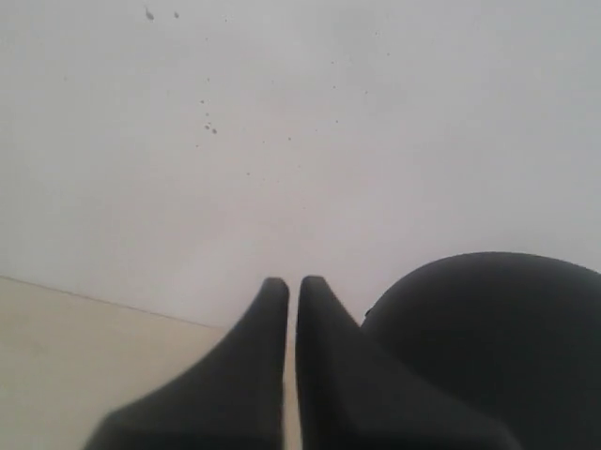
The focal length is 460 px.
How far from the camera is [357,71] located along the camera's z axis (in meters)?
0.52

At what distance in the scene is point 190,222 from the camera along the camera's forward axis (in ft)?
2.06

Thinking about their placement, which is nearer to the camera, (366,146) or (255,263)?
(366,146)

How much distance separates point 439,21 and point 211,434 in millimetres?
506

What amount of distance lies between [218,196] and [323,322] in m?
0.53

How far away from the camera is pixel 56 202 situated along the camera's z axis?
59.7 cm

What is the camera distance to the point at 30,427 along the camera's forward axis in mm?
511

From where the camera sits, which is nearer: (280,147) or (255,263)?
(280,147)

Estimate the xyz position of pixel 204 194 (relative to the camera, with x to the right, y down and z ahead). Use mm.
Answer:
(-123, -12, 603)

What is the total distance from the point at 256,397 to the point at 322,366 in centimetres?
1.5

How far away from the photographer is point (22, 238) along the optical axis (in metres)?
0.63

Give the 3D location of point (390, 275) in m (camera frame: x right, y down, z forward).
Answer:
(0.141, 0.110, 0.714)

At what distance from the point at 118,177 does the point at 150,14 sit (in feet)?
0.68

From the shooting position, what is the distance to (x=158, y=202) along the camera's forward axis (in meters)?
0.60

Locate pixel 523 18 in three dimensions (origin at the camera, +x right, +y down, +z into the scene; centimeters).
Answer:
(23.3, -19.3, 48.4)

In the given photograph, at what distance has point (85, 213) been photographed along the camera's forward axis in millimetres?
609

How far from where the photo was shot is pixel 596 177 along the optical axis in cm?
62.4

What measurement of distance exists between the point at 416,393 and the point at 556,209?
0.68 meters

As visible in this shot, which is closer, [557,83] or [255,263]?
[557,83]

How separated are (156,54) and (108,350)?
1.299 ft

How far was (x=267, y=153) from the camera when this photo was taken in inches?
22.54
